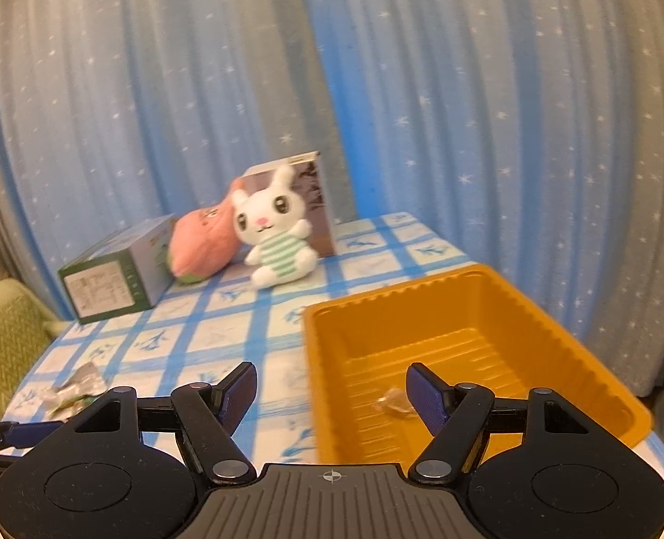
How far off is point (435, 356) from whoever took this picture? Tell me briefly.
Seen from the camera, point (435, 356) lies at a depth of 34.6 cm.
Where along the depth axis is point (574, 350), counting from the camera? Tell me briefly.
The camera is separated from point (574, 350) by 21.6 cm.
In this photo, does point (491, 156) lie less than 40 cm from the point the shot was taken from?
Nope
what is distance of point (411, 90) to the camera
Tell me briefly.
From where the picture was taken, point (411, 90) is about 68.1 cm away.
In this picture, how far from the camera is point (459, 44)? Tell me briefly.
The distance from the camera to point (459, 44) is 61.2 cm.
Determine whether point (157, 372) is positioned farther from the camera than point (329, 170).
Nope
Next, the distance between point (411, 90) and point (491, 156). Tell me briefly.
The 3D distance between point (411, 90) and point (491, 156) comes to 22.9 cm.
